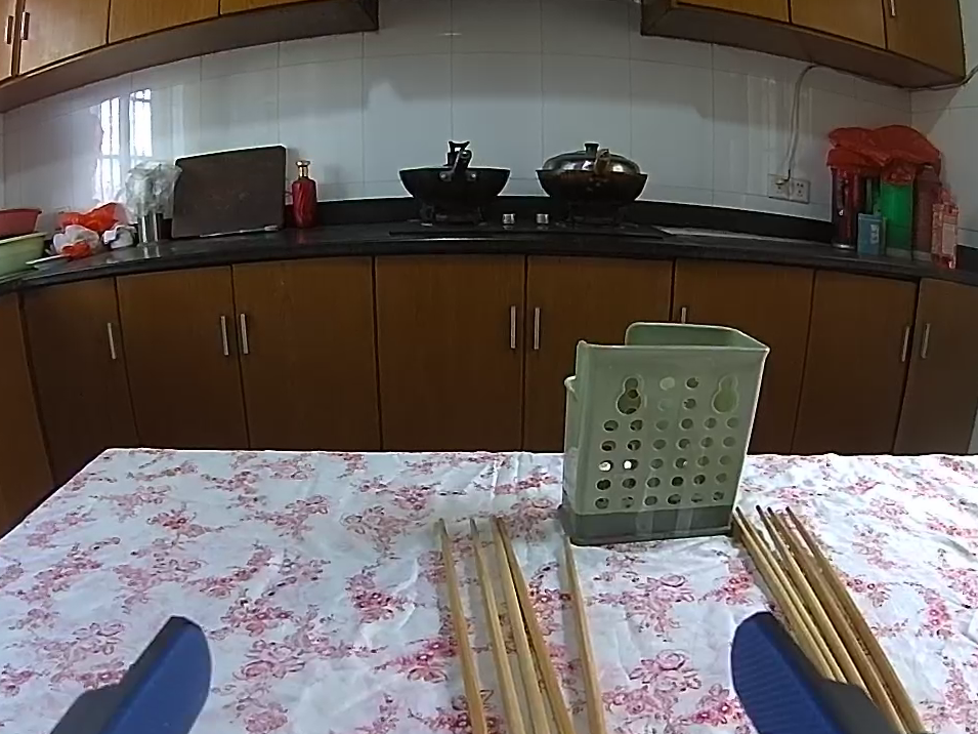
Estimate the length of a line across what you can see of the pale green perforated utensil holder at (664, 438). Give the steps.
Physical span ≈ 15.7 cm
Edges: (659, 538), (669, 323)
Span in the image = √((669 − 659)² + (538 − 323)²) = 215 px
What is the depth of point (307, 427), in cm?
168.1
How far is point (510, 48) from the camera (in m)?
1.79
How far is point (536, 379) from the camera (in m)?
1.62
